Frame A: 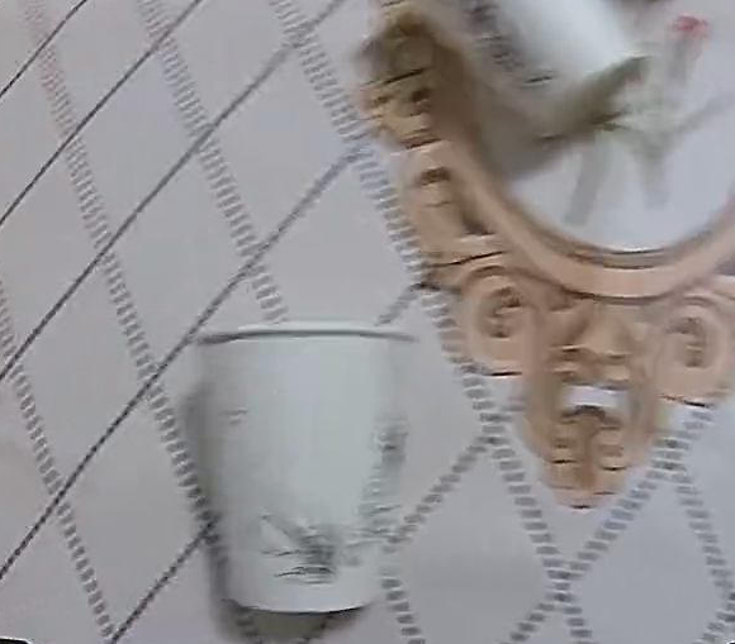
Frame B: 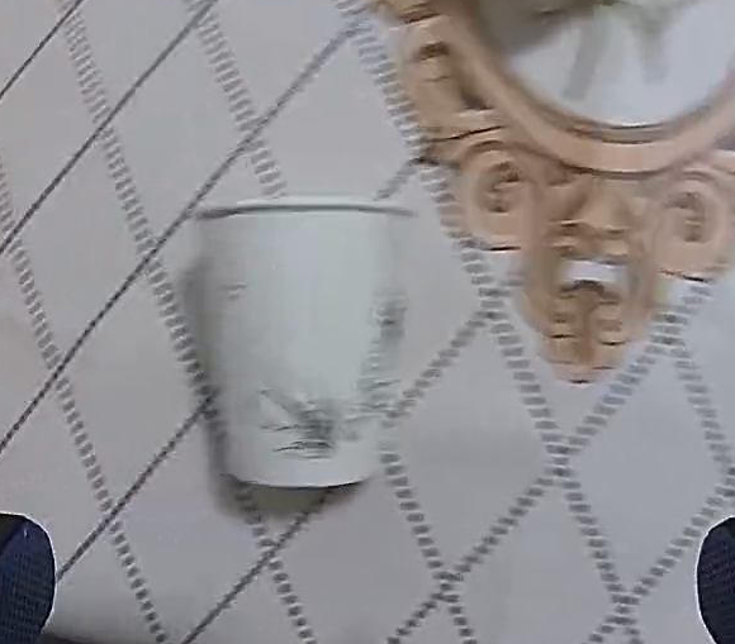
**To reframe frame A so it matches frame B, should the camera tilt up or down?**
Down.

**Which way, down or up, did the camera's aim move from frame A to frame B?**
Down.

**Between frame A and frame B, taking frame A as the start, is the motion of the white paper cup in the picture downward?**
No.

